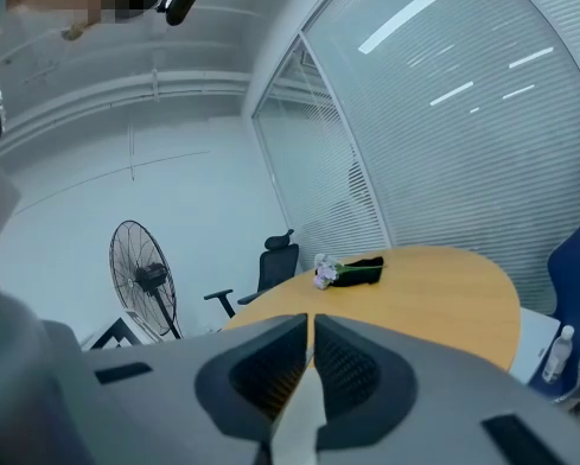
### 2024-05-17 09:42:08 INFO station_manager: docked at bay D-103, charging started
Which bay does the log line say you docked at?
Bay D-103

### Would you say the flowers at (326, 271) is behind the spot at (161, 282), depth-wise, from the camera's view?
No

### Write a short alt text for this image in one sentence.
A tilted wide-angle view from a gripper camera shows an office with a table, a fan and a glass partition.

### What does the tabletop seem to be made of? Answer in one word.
Wood

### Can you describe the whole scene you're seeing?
I'm looking into a white-walled office at a tilted angle, with my gripper filling the bottom of the view. A rounded table holds some pale flowers beside a black item, with a dark office chair and a large black fan behind it. Big glass panels with blinds run along the right, where there's also a blue seat and a bottle.

